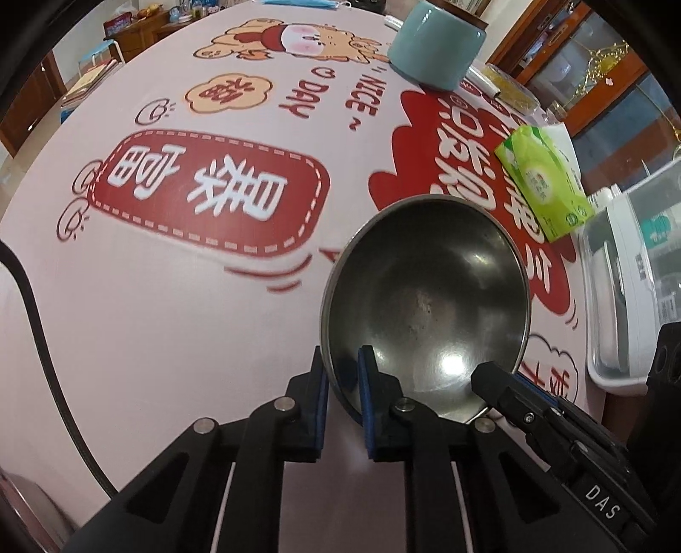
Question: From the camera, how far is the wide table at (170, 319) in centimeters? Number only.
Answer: 13.4

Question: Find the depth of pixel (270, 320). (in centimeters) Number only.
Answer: 14.9

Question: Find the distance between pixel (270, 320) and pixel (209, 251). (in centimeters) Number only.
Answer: 6.0

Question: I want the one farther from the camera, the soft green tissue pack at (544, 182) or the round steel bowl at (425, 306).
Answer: soft green tissue pack

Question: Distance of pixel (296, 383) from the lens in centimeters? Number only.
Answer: 9.3

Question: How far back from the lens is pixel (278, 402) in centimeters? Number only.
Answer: 7.9

